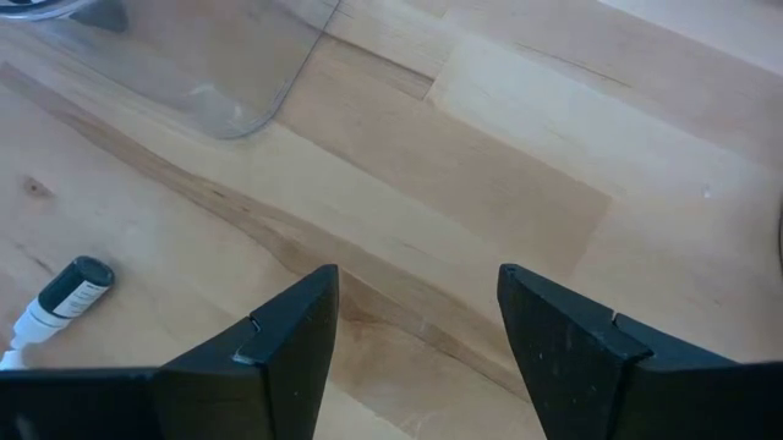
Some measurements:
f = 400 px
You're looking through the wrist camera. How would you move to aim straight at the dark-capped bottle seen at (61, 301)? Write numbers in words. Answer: six inches left, two inches down
